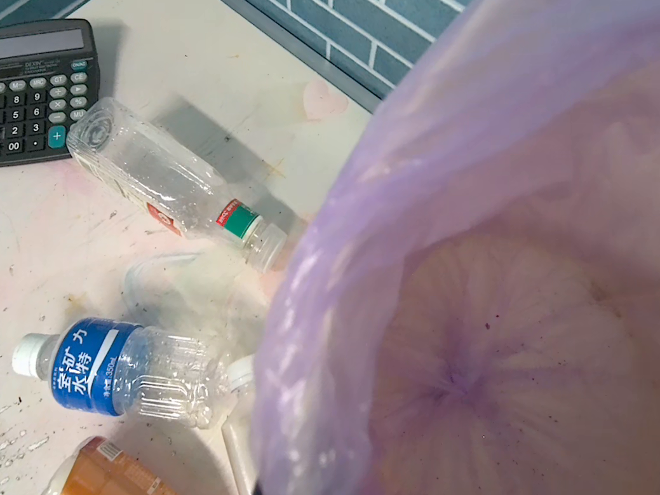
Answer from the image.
The blue-labelled bottle seen at 115,369 — depth?
I'd say 307 mm.
Looking at this picture, how long is the blue-labelled bottle seen at 115,369?
around 165 mm
